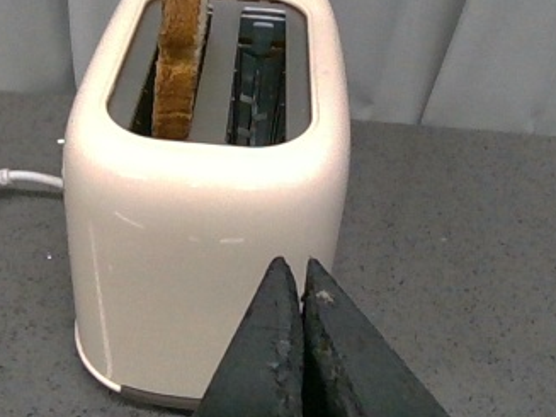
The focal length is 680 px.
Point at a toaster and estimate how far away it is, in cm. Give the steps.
Location: (177, 225)
Opposite edges: (65, 185), (346, 185)
Size in pixels = 346 - 65 = 281 px
True size ≈ 11.8 cm
Distance = focal length × true size / size in pixels = 680 × 11.8 / 281 = 28.6 cm
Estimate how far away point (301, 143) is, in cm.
27.9
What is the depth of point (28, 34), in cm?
57.4
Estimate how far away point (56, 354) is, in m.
0.38
